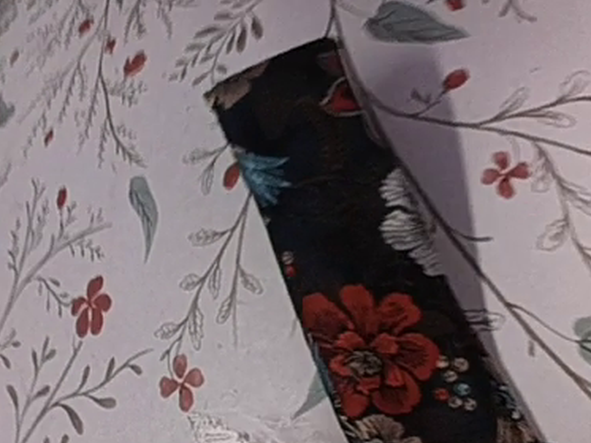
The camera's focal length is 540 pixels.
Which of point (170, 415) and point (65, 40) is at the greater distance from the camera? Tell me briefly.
Point (65, 40), I'd say.
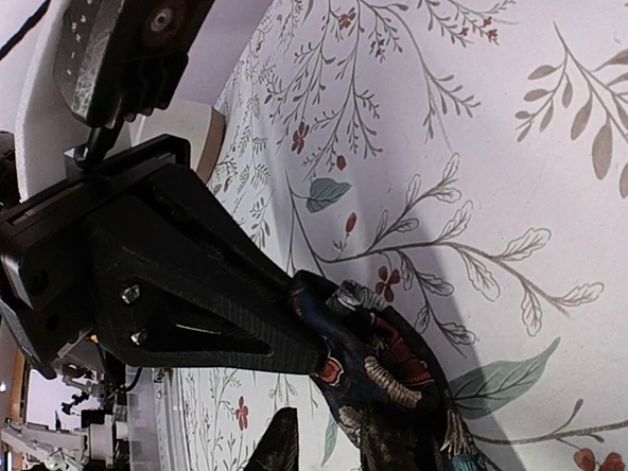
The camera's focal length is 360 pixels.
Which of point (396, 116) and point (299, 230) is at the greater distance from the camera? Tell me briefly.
Point (299, 230), I'd say.
